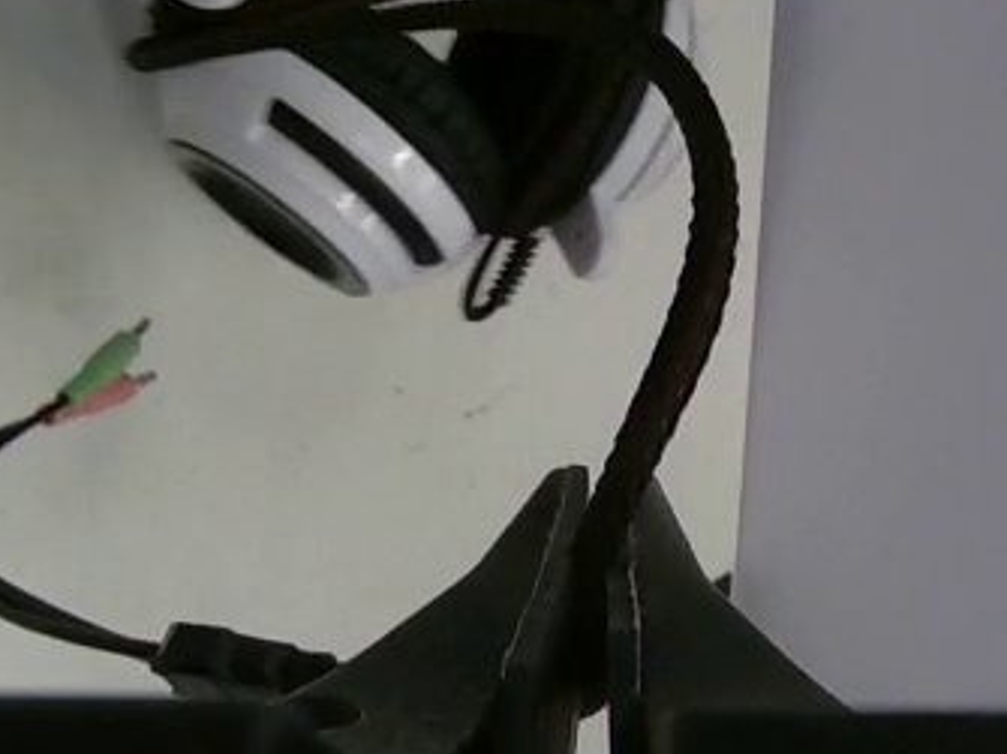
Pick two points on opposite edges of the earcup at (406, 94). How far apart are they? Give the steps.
Real size: about 5.3 cm
Endpoints: (350, 40), (504, 188)
Size in pixels = sqrt((504 - 350)^2 + (188 - 40)^2) = 214 px
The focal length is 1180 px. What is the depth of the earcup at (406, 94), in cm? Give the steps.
Distance = focal length * real size / size in pixels = 1180 * 5.3 / 214 = 29.2 cm
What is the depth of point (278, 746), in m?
0.034
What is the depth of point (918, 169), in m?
0.630
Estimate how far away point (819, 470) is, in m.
0.709
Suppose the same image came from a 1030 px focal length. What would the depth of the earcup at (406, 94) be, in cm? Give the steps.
Distance = focal length * real size / size in pixels = 1030 * 5.3 / 214 = 25.5 cm
